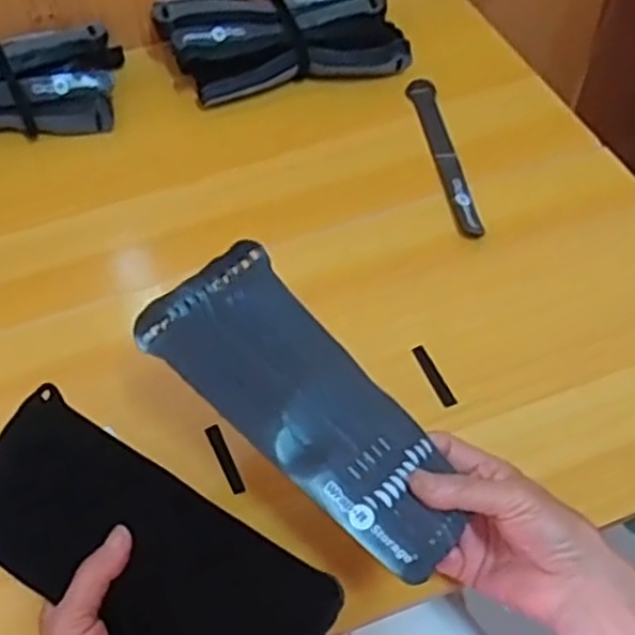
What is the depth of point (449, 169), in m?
0.658
